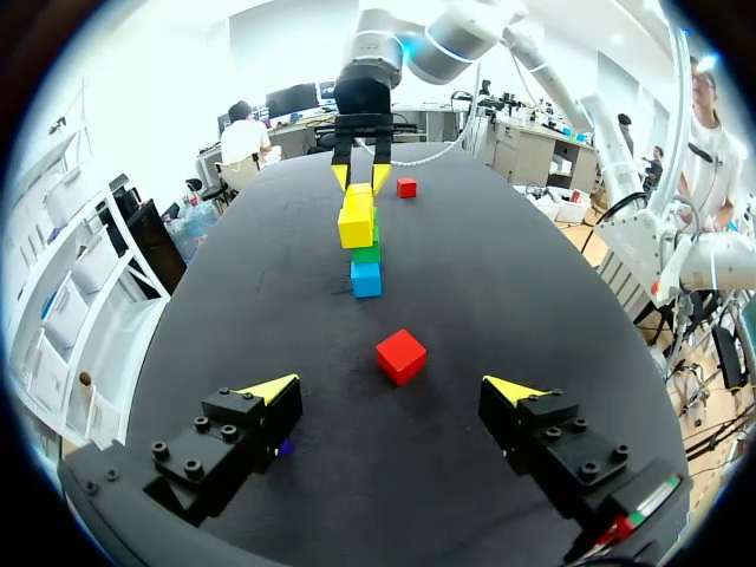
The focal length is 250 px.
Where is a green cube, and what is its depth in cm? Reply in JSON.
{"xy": [369, 254], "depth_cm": 26.4}
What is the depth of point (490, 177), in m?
0.529
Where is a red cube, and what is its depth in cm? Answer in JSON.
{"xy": [403, 354], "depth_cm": 19.4}
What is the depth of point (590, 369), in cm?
19.1
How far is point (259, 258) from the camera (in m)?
0.341
